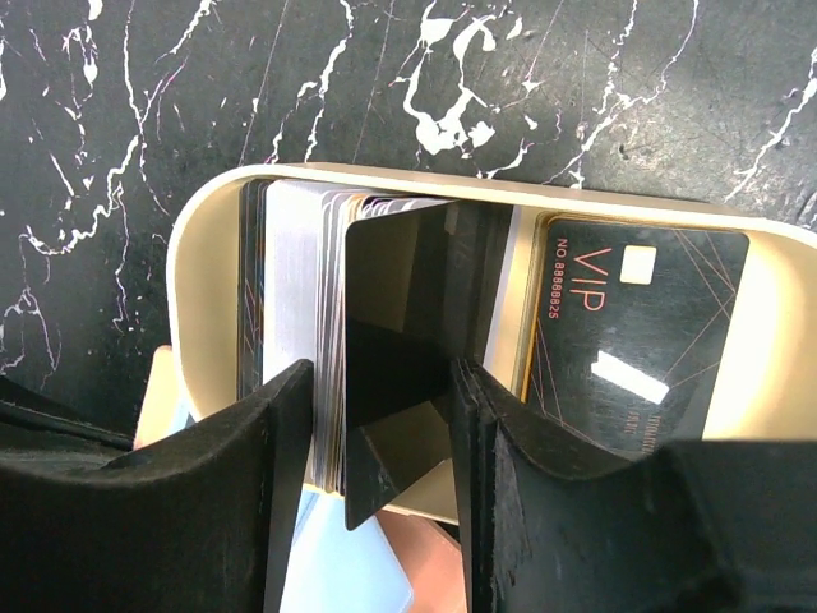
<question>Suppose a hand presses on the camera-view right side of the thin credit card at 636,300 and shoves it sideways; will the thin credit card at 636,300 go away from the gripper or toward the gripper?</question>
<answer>Toward the gripper</answer>
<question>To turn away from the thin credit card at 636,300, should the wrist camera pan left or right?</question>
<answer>Left</answer>
